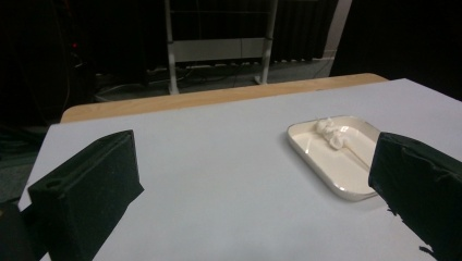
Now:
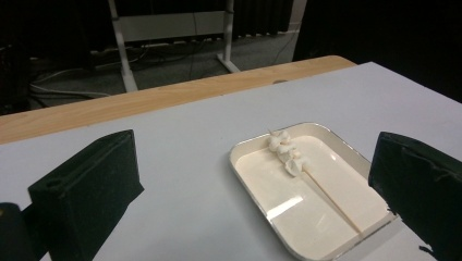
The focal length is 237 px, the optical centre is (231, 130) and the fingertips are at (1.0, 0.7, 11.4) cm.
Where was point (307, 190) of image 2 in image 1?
[348, 160]
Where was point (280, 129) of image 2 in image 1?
[325, 118]
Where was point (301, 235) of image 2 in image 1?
[344, 178]
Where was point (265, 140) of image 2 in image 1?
[313, 125]
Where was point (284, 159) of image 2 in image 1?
[329, 137]
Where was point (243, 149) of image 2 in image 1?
[297, 128]
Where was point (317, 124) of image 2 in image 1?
[354, 117]
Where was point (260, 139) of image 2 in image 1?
[310, 124]
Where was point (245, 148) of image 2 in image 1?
[299, 128]
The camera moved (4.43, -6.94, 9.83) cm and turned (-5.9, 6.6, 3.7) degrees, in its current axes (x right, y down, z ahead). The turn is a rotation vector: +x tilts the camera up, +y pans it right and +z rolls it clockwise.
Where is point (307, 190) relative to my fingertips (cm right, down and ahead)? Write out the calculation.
Match in image 1: (348, 160)
Lens distortion: small
With the camera's turn undone = (348, 160) rotated by (5.9, -6.6, -3.7) degrees = (316, 128)
Shift in y = 128 - 190 = -62 px
Pixels from centre = 128 - 130 = -2 px
Depth = (focal length * move down - pixels from centre * move ahead) / shift = (237 * (-6.94) - (-2) * 9.83) / (-62) = (-1644.78 - (-19.66)) / (-62) = -1625.12 / (-62) = 26.2 cm
Right of the camera = (x - centre x) * depth / focal length = (307 - 231) * 26.2 / 237 = 8.4 cm
Down from the camera = (y - centre y) * depth / focal length = (190 - 130) * 26.2 / 237 = 6.6 cm
From the fingertips = (right, down, depth) - fingertips = (8.4, 6.6, 26.2) - (1.0, 0.7, 11.4) = (7.4, 5.9, 14.8) cm
Is that point where the fingertips would close? no
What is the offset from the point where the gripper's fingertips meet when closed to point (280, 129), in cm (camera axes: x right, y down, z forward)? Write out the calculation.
Match in image 1: (325, 118)
Lens distortion: small
With the camera's turn undone = (325, 118) rotated by (5.9, -6.6, -3.7) degrees = (294, 89)
Shift in y = 89 - 129 = -40 px
Pixels from centre = 89 - 130 = -41 px
Depth = (focal length * move down - pixels from centre * move ahead) / shift = (237 * (-6.94) - (-41) * 9.83) / (-40) = (-1644.78 - (-403.03)) / (-40) = -1241.75 / (-40) = 31.0 cm
Right of the camera = (x - centre x) * depth / focal length = (280 - 231) * 31.0 / 237 = 6.4 cm
Down from the camera = (y - centre y) * depth / focal length = (129 - 130) * 31.0 / 237 = -0.1 cm
From the fingertips = (right, down, depth) - fingertips = (6.4, -0.1, 31.0) - (1.0, 0.7, 11.4) = (5.4, -0.8, 19.6) cm
Is that point where the fingertips would close? no
